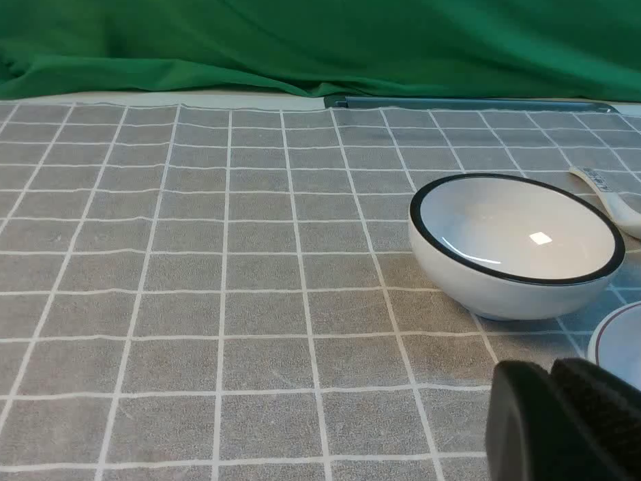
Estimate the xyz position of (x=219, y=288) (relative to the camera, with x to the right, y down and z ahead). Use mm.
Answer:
(-61, 29, 369)

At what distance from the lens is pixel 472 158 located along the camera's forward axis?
533 mm

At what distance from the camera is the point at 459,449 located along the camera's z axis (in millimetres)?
284

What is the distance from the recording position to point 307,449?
278mm

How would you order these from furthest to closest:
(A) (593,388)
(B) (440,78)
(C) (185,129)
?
(B) (440,78), (C) (185,129), (A) (593,388)

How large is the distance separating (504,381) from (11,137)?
0.506 meters

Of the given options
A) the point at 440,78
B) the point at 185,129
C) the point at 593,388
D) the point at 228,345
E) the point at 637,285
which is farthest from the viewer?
the point at 440,78

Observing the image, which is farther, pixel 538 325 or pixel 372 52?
pixel 372 52

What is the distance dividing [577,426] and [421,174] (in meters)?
0.421

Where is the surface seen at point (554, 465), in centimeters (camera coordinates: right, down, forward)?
(3.2, 3.1, 8.5)

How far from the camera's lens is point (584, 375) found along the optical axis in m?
0.107

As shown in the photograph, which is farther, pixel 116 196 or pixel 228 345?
pixel 116 196

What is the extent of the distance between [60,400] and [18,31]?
42.2 cm

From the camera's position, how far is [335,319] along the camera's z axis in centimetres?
35.2

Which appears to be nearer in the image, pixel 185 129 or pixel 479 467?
pixel 479 467

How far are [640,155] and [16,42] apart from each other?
0.581m

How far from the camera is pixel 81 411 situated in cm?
28.8

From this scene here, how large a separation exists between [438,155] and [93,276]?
0.305 m

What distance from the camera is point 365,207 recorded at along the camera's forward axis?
1.498 feet

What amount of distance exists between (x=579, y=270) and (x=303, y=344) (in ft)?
0.503

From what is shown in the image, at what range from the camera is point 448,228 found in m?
0.377

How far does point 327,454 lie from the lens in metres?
0.277

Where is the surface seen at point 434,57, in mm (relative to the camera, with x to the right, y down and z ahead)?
(116, -186, 636)
